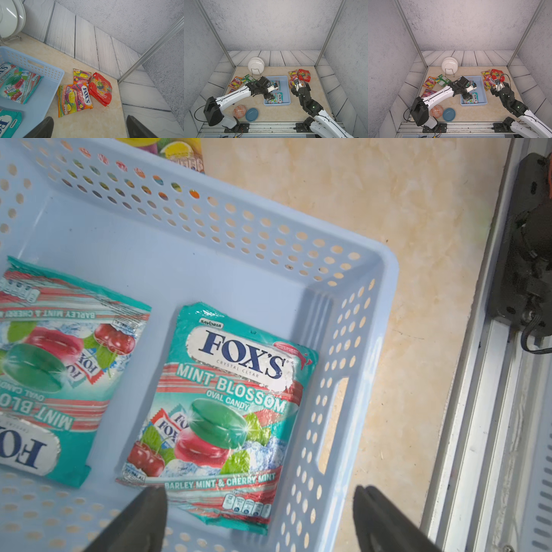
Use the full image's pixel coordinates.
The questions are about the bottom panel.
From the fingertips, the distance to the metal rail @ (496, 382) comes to thirty-one centimetres.
